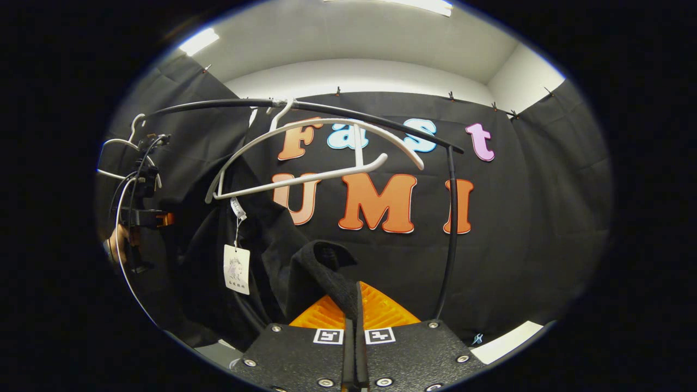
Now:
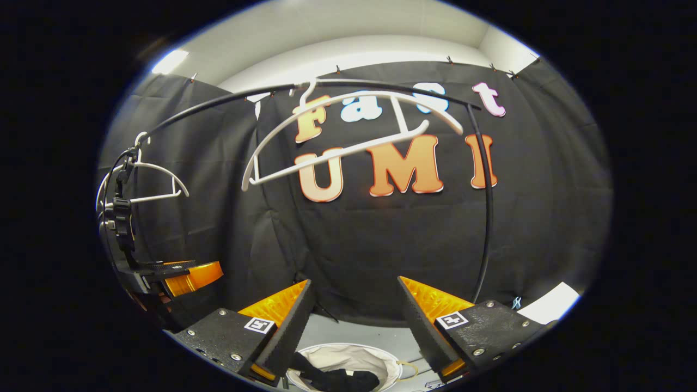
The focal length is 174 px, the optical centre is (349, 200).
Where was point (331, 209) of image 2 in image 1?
[298, 235]
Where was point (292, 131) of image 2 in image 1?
[277, 147]
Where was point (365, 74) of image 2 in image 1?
[362, 101]
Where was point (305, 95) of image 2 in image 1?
[279, 115]
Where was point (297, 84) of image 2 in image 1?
[275, 101]
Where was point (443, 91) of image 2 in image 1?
[434, 130]
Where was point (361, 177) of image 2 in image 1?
[334, 207]
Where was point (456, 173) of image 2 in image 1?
[429, 216]
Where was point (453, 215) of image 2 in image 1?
[419, 257]
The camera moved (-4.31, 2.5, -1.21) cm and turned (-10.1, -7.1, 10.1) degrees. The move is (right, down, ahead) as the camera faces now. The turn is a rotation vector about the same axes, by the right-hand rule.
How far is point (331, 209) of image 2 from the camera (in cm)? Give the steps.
In image 1: (298, 235)
Lens distortion: too large to triangulate
Estimated depth ≈ 98.8 cm
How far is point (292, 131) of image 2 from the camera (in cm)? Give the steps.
In image 1: (277, 147)
Lens distortion: too large to triangulate
Estimated depth ≈ 104.6 cm
